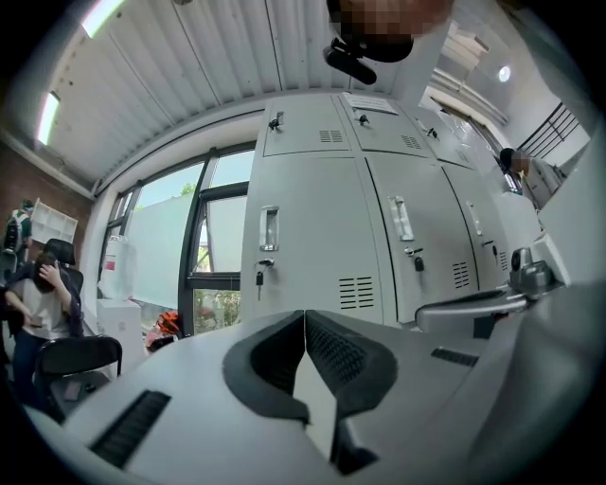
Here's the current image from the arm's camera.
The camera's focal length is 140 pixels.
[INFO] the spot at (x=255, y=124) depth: 122.2 cm
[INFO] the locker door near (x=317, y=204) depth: 30.6 cm
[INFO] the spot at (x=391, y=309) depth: 23.5 cm
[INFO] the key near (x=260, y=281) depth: 24.9 cm
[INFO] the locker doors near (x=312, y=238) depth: 28.6 cm
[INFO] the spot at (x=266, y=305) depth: 25.5 cm
